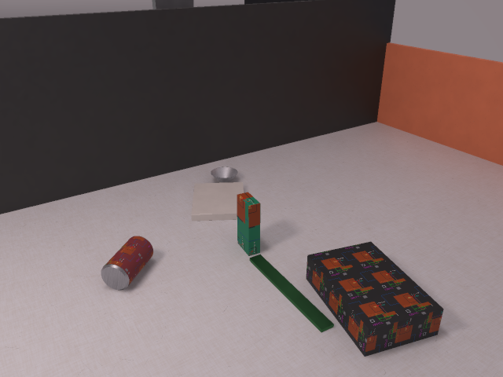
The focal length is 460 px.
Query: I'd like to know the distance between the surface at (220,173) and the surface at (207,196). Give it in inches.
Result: 7
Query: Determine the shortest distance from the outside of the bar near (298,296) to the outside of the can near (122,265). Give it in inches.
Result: 9
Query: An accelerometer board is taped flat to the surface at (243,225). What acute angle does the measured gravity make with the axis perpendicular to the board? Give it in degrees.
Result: 90
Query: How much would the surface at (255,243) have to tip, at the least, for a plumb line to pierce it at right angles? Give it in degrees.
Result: 90
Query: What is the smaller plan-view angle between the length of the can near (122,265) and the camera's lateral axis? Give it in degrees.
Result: 75
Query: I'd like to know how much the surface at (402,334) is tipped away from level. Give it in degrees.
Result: 90
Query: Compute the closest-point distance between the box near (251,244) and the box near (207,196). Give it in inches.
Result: 4
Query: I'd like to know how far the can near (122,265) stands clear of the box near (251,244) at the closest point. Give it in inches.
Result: 8
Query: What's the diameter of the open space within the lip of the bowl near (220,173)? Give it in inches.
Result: 3
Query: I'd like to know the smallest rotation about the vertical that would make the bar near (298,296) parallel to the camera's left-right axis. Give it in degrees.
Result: 60
